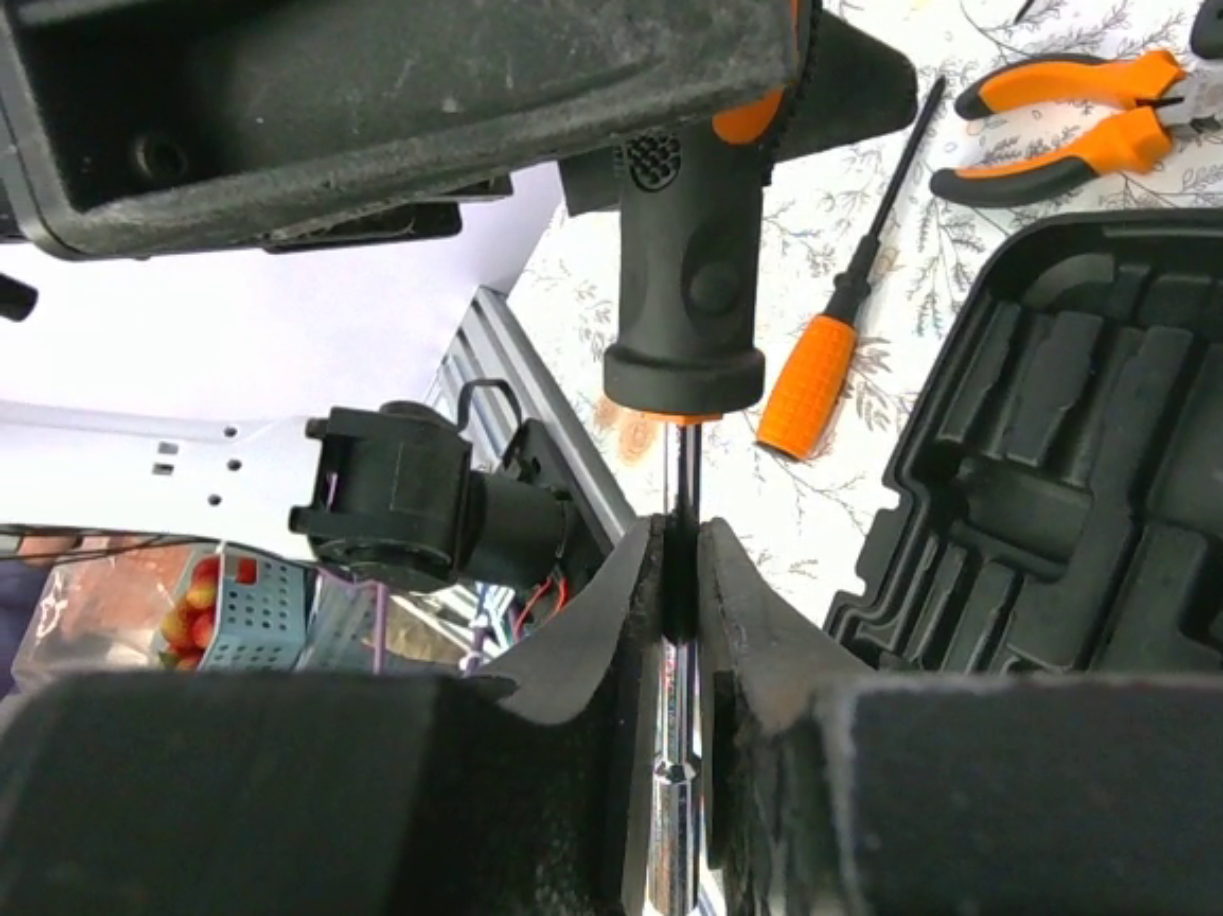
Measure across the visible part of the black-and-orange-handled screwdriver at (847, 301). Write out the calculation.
Actual span ≈ 18.4 cm
Endpoints: (780, 452), (945, 82)
Span in pixels = √((945 - 780)² + (452 - 82)²) = 405 px
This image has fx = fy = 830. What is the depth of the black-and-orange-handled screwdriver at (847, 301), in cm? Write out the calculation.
Distance = focal length × actual span / span in pixels = 830 × 18.4 / 405 = 37.7 cm
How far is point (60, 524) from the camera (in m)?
0.374
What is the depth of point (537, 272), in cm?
64.6
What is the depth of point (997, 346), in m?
0.284
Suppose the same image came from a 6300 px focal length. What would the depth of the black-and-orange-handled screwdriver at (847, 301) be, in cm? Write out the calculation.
Distance = focal length × actual span / span in pixels = 6300 × 18.4 / 405 = 286.2 cm
